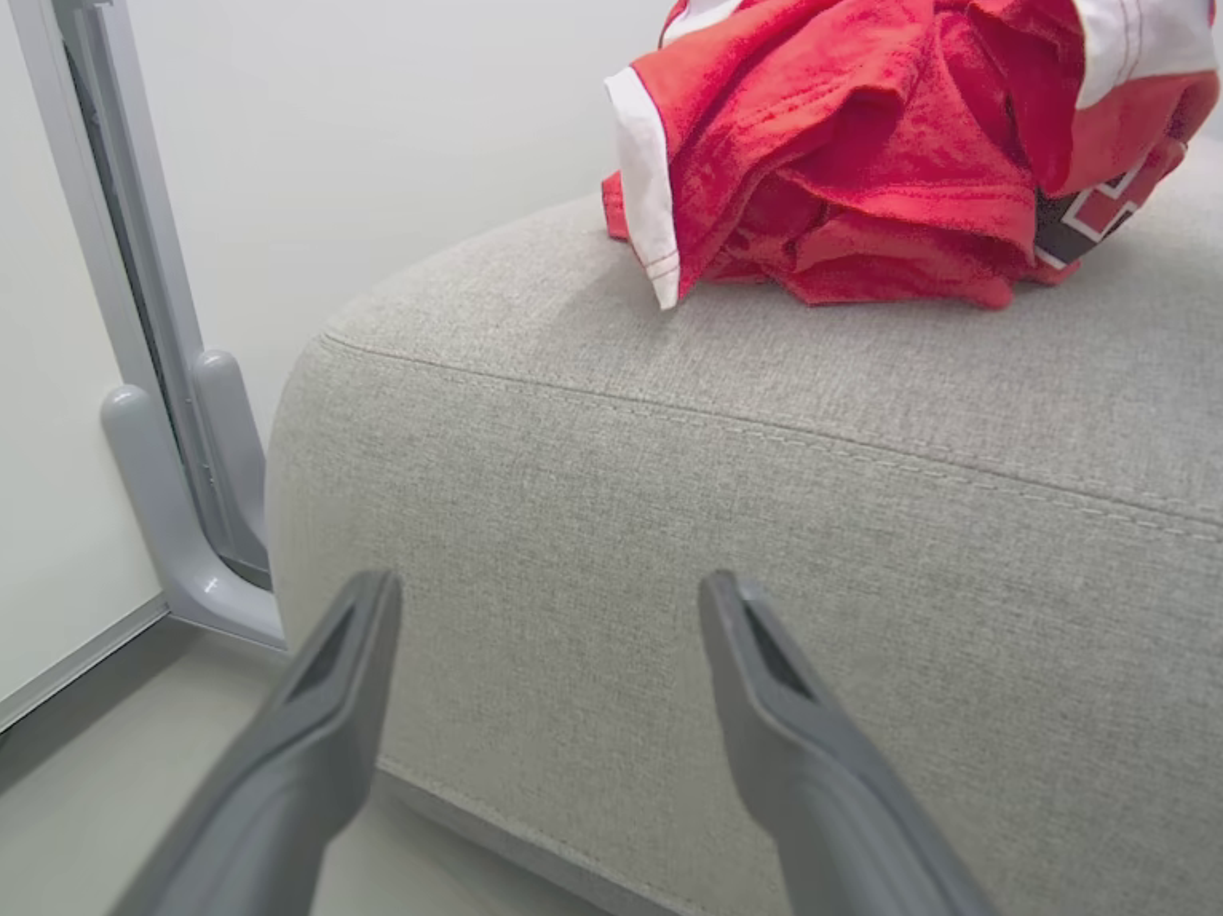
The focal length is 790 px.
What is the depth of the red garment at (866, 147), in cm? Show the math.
True size ≈ 17.4 cm
Edges: (620, 147), (1183, 147)
Apparent size = 1183 - 620 = 563 px
Depth = focal length · true size / apparent size = 790 · 17.4 / 563 = 24.4 cm
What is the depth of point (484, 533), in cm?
30.1
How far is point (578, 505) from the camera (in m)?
0.279
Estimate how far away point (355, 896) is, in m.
0.477
